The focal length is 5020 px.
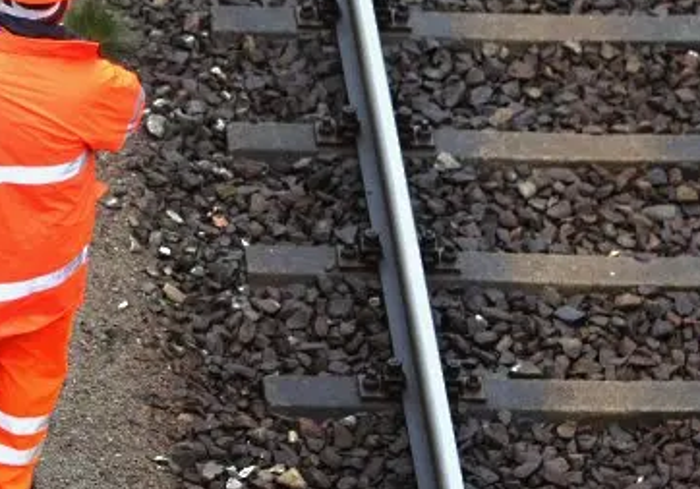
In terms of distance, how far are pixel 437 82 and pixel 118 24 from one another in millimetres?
1121

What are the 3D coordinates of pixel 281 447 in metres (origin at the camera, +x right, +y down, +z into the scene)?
(-0.21, 0.62, 15.25)

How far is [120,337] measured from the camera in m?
15.9

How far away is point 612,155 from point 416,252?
142cm

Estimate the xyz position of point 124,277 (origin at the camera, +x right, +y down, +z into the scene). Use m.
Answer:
(-0.73, 0.11, 16.17)

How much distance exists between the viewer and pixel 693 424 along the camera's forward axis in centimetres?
1562

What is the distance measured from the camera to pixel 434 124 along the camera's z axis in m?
17.0

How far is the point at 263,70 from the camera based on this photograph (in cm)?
1726

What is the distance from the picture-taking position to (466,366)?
51.3 ft

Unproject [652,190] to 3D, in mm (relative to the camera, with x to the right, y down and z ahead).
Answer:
(1014, -181, 16820)

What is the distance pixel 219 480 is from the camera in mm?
15120

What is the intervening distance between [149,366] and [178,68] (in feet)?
5.92

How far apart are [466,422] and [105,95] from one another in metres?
2.08

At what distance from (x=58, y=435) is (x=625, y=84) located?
9.87 feet

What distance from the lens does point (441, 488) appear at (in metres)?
14.7

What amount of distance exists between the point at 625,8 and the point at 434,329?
9.11 feet

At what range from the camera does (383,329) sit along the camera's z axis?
15.8 metres

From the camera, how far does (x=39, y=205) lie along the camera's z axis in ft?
45.8
